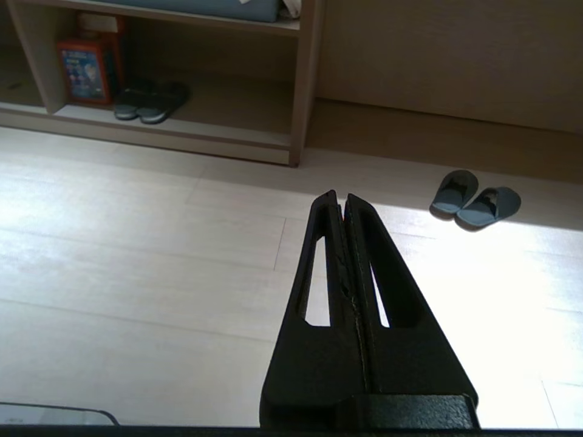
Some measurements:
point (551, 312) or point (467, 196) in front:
Point (551, 312)
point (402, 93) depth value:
1.61 m
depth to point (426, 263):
1.02 m
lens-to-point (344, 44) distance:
1.53 m
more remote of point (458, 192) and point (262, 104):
Point (262, 104)
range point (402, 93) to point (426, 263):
0.88 m
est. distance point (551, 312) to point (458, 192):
0.44 m
